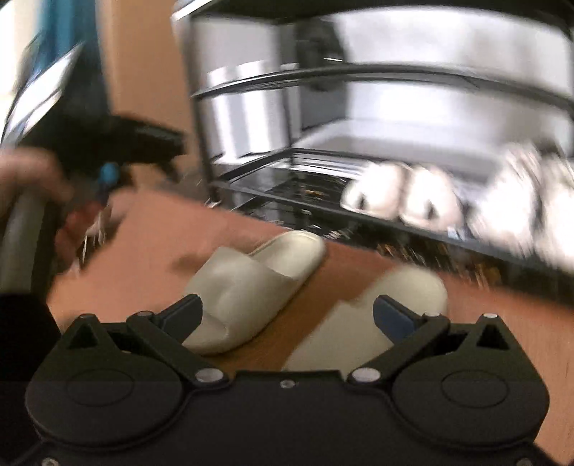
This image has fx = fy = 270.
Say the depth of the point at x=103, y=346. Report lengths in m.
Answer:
0.058 meters.
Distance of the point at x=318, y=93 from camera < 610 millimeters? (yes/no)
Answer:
No.
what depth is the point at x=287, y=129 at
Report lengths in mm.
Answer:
721 millimeters.
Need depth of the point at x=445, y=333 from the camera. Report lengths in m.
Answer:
0.074 meters.
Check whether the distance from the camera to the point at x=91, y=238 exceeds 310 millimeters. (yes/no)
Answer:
Yes.
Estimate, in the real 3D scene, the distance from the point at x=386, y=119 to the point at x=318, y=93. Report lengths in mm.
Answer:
498 millimeters.
